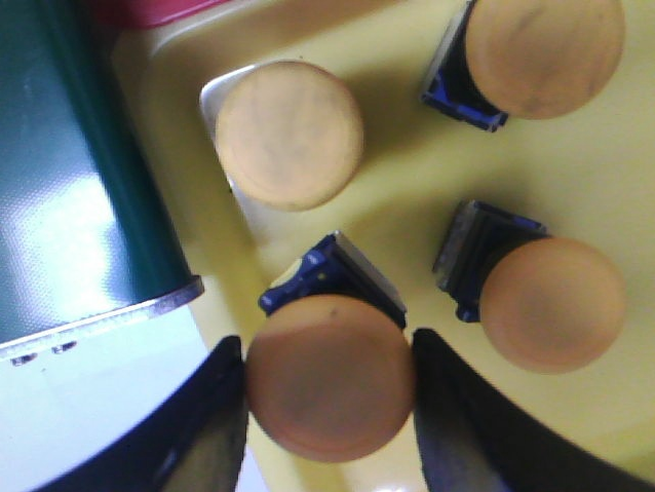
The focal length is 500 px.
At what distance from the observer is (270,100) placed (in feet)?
0.416

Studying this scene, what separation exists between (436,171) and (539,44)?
0.279ft

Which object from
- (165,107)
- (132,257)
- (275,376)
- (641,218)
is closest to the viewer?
(275,376)

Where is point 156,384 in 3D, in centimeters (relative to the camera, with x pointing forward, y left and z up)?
(22.8, 7.6, -6.2)

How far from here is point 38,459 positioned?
0.774 ft

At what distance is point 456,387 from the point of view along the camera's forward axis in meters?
0.088

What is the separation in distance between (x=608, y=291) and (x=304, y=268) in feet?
0.269

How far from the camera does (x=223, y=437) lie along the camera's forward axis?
0.090 meters

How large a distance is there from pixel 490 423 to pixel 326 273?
47mm

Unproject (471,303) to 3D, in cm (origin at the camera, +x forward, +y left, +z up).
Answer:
(18.0, -5.1, -2.0)

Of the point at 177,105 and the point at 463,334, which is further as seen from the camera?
the point at 463,334

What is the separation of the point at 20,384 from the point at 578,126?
0.862 feet

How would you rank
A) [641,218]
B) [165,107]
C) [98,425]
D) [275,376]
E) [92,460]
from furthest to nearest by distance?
1. [98,425]
2. [641,218]
3. [165,107]
4. [275,376]
5. [92,460]

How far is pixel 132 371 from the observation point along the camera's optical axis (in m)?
0.227

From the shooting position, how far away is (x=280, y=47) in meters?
0.195

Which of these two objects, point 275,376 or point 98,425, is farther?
point 98,425

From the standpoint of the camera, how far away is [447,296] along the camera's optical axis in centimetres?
21.7

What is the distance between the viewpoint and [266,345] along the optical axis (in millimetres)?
102

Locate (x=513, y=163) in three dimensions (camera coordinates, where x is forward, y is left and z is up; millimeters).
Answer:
(206, -75, 33)

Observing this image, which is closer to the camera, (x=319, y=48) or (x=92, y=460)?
(x=92, y=460)

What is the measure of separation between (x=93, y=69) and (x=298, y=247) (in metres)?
0.104

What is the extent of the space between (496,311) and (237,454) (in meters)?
0.078

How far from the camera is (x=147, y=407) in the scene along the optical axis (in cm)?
23.0
